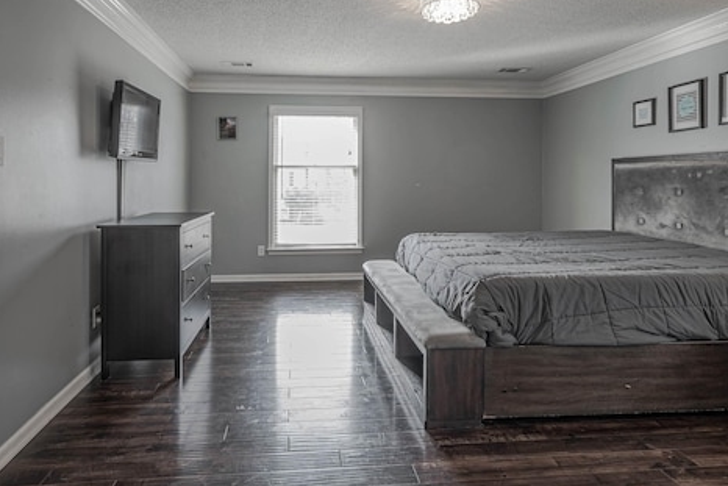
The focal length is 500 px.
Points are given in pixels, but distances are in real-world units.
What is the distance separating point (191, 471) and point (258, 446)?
1.06 feet

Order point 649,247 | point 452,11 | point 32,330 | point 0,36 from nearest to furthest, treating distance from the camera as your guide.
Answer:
point 0,36 < point 32,330 < point 452,11 < point 649,247

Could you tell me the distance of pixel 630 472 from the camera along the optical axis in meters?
2.19

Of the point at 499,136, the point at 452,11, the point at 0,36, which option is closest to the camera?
the point at 0,36

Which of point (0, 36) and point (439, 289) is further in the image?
point (439, 289)

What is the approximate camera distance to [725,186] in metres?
3.75

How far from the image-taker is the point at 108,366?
309cm

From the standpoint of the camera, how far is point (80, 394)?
2.81m

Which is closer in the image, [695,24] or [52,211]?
[52,211]

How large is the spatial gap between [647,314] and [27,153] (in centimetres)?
315

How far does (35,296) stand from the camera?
233 centimetres

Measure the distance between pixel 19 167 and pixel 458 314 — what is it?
227 cm

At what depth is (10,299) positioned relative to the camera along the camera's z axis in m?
2.11

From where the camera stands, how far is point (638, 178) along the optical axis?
15.4 ft

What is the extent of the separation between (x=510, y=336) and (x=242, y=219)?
13.3 ft

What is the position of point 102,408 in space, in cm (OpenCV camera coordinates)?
(-141, 89, 264)

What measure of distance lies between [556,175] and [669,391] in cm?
386

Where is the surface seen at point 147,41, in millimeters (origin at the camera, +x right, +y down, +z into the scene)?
(-1803, -1676, 3906)

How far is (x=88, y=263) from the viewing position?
9.61 feet

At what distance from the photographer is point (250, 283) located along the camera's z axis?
232 inches

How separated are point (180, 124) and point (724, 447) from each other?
5.11m

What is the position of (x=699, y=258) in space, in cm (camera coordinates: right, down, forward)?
(214, 9, 335)
